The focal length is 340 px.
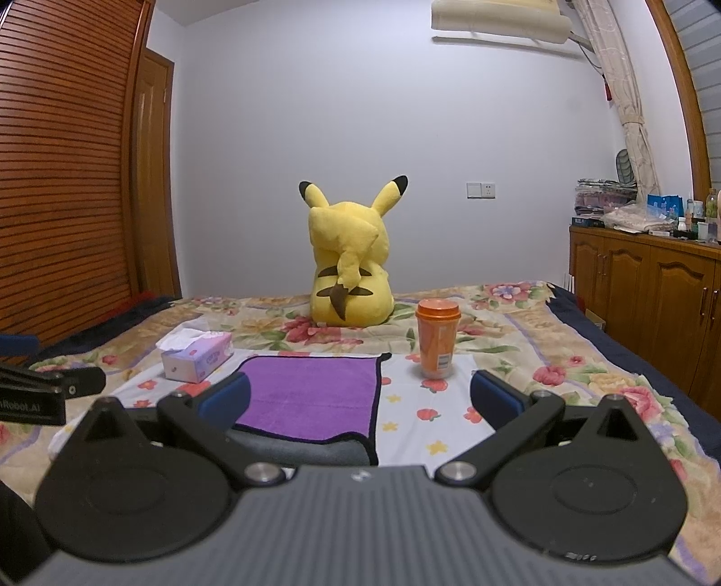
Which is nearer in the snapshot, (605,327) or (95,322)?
(95,322)

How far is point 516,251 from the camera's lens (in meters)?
1.87

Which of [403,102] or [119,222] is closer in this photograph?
[119,222]

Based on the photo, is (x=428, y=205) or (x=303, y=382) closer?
(x=303, y=382)

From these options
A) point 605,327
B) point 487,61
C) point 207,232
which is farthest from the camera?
point 207,232

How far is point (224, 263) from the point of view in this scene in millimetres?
2072

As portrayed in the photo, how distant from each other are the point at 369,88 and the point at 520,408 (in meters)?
2.08

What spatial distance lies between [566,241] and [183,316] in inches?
82.37

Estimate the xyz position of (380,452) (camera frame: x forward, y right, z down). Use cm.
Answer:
(40.3, 2.3, 20.4)

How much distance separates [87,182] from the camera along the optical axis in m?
0.77

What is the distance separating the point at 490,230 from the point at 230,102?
6.120ft

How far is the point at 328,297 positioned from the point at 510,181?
1.46 meters

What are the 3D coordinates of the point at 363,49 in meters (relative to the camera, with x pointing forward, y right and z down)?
(1.662, 0.005, -1.534)

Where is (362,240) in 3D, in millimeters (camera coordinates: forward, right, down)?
(894, 0, -153)

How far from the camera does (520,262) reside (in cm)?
188.0

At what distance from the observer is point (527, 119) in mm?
1661

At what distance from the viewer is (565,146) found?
1658 millimetres

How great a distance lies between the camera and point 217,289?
6.963ft

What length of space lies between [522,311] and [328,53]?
6.136 feet

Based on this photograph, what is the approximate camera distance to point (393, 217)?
1904mm

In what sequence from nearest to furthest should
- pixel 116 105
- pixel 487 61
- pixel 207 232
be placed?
pixel 116 105 < pixel 487 61 < pixel 207 232

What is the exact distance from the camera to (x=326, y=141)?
183.3 centimetres

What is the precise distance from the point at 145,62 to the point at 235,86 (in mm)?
698
